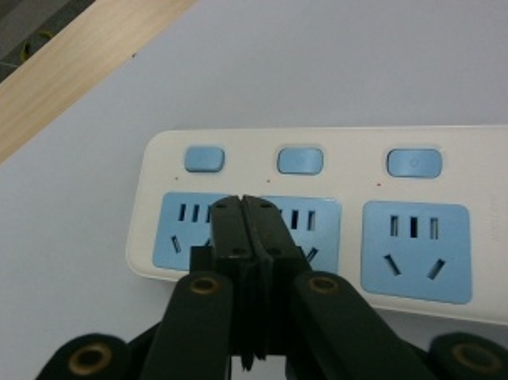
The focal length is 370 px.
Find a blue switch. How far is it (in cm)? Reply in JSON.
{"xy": [416, 163], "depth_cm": 13.5}
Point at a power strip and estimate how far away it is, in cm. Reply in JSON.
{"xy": [425, 213], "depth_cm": 12.9}
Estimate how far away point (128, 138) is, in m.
0.220
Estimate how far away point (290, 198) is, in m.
0.146
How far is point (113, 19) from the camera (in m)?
0.287
